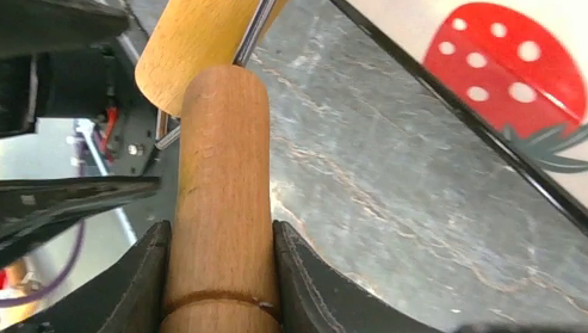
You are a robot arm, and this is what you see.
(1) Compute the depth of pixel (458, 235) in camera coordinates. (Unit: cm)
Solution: 23.0 cm
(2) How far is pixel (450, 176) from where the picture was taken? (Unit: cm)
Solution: 23.2 cm
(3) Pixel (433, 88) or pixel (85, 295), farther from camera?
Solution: Pixel (433, 88)
